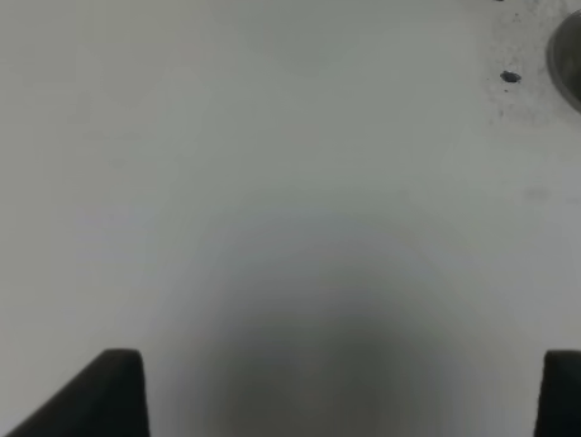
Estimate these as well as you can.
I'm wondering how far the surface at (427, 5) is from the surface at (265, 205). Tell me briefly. Best guess: 17.1 centimetres.
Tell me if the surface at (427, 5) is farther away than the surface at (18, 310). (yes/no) yes
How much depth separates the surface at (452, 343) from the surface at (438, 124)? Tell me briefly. 6.2 centimetres.
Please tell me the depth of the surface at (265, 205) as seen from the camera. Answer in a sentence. It's about 38.6 centimetres away.
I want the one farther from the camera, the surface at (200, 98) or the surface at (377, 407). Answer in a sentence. The more distant is the surface at (200, 98).
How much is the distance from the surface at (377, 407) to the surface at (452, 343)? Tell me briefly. Around 4.6 centimetres, point to point.
